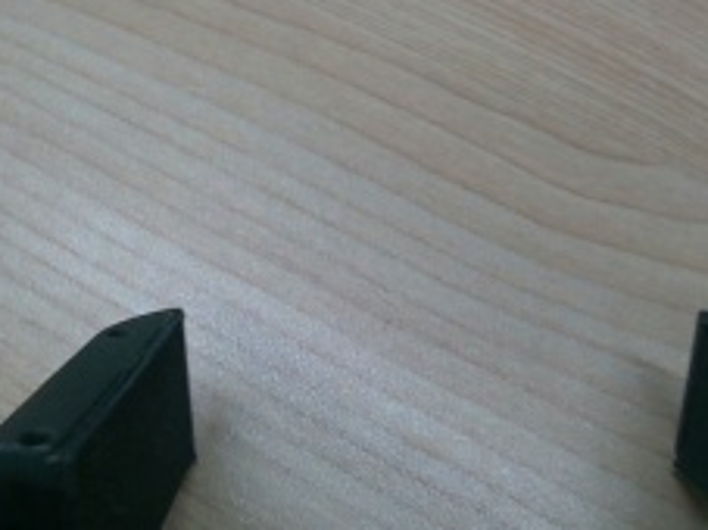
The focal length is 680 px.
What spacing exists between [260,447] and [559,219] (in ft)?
0.230

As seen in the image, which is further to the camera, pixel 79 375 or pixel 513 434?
pixel 513 434

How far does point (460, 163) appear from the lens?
0.447 ft

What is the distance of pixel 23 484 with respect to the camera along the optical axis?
0.062 m

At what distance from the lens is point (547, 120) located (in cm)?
14.0

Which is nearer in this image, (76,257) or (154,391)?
(154,391)

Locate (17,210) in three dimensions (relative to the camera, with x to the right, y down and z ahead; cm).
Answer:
(-6.6, -1.1, 13.6)

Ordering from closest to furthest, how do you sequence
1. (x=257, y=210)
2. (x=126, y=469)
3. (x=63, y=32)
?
(x=126, y=469) → (x=257, y=210) → (x=63, y=32)

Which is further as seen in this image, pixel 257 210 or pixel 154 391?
pixel 257 210

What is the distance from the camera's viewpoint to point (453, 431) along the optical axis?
115mm

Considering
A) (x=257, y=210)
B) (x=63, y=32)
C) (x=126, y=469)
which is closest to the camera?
(x=126, y=469)

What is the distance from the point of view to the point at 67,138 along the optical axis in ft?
0.469

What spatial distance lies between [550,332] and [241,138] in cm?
7.2

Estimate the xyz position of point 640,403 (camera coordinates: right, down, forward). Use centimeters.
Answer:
(5.0, 2.4, 11.5)

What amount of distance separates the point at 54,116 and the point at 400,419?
9.6 centimetres

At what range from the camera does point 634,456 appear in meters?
0.112

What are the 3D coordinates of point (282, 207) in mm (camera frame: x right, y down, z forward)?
(-14, -11, 133)

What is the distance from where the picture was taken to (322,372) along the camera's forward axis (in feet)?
0.394

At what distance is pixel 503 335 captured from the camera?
122 millimetres

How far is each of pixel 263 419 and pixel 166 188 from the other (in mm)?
51

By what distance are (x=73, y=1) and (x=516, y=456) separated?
137 millimetres

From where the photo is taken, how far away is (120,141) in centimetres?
14.2
